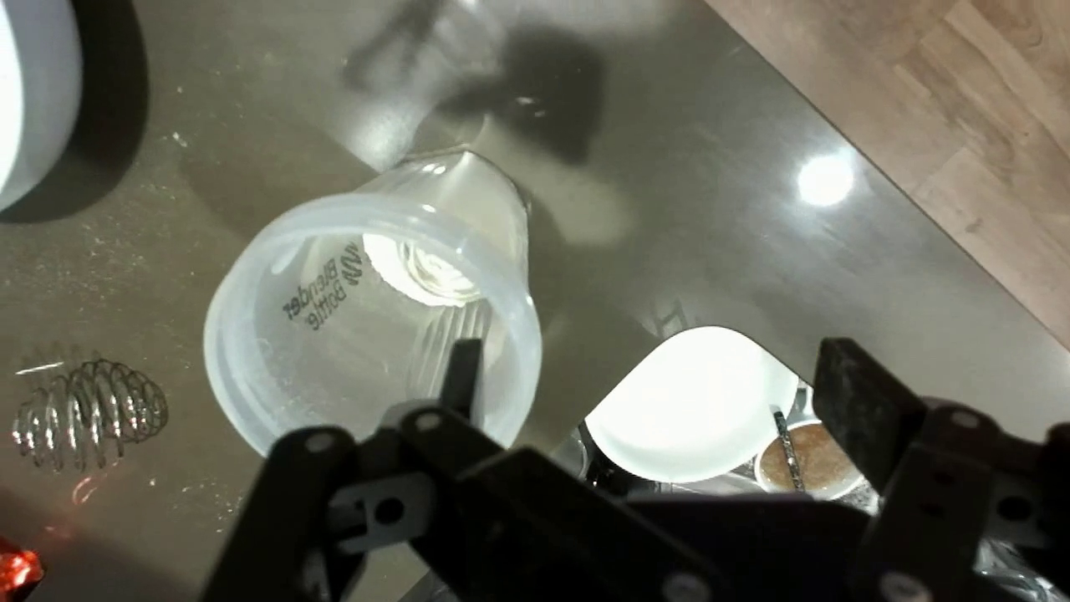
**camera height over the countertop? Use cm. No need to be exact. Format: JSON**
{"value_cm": 27}

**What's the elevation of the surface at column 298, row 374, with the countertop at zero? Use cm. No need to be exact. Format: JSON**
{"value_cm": 11}

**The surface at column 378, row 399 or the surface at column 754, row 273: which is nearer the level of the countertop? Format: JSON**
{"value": "surface at column 754, row 273"}

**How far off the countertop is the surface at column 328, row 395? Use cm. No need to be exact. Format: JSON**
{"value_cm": 10}

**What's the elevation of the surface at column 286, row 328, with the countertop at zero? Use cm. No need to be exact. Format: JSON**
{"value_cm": 10}

